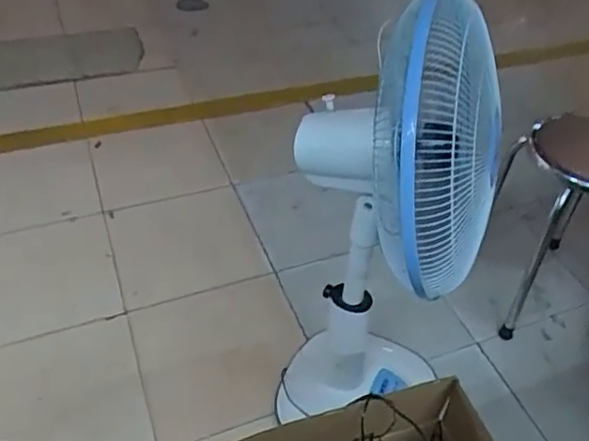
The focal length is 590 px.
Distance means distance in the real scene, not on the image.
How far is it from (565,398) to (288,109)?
1403 mm

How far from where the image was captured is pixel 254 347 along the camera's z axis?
153.1 centimetres

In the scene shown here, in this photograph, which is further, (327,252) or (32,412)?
(327,252)

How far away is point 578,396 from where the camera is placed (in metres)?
1.398

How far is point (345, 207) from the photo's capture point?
65.08 inches

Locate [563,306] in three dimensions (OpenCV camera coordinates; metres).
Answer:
(0.710, 0.227, 1.516)

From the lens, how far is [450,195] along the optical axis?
0.667m

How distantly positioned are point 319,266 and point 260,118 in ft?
2.691

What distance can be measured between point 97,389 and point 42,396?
120 millimetres

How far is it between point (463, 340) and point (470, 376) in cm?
9.3

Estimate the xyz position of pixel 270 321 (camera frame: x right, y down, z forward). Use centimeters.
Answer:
(-6.4, 26.5, 155.1)

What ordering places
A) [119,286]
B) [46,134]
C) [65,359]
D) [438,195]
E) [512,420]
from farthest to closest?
[46,134] → [119,286] → [65,359] → [512,420] → [438,195]

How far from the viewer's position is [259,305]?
5.176 feet

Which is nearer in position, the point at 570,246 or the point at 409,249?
the point at 409,249

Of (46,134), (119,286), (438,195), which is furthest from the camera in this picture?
(46,134)

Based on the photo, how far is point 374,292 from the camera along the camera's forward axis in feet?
4.884

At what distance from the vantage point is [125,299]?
160.3cm

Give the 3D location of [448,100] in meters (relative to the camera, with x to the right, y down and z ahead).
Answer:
(0.175, -0.136, 0.659)

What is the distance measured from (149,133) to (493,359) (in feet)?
5.116

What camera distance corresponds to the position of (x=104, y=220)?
1763 mm

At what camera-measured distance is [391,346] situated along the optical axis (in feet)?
5.038

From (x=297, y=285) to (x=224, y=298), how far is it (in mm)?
244

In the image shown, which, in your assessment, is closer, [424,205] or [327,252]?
[424,205]
